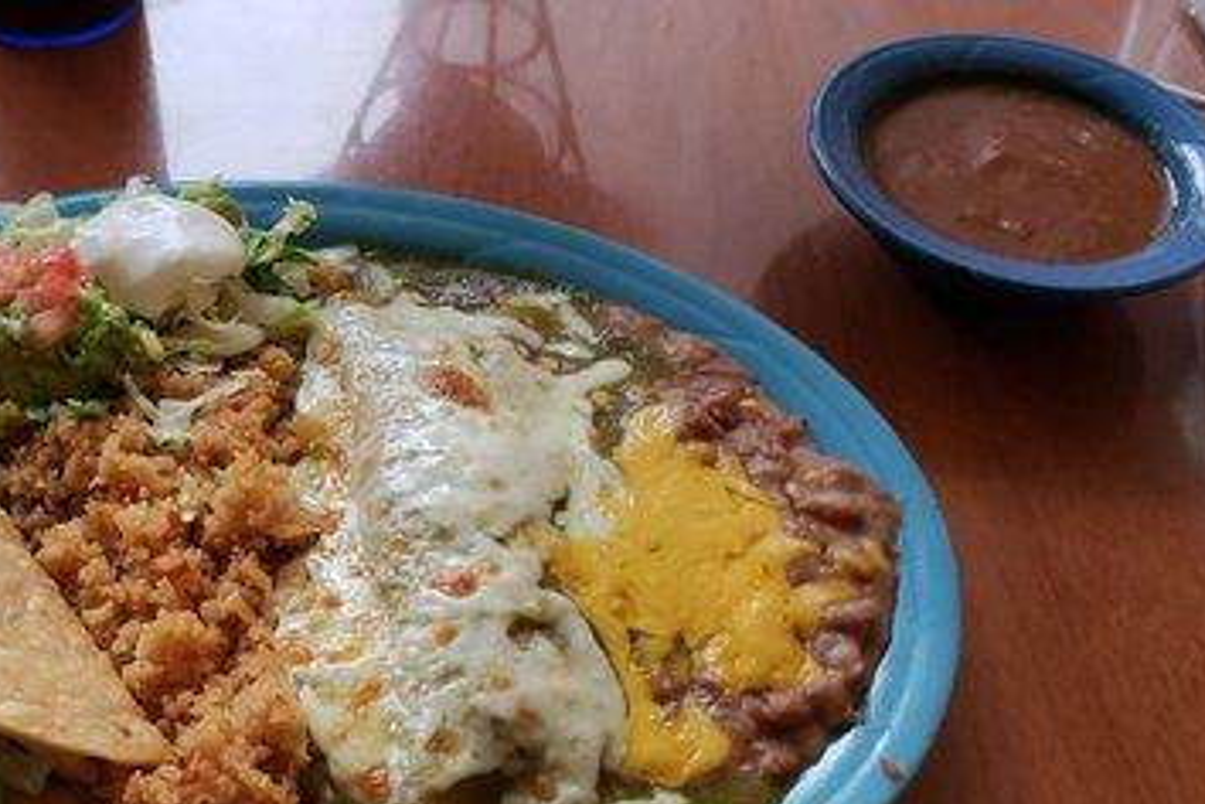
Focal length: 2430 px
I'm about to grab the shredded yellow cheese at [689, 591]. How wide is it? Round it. 7 cm
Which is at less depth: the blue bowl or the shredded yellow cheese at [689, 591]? the shredded yellow cheese
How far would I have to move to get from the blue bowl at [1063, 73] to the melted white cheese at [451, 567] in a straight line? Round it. 26 cm
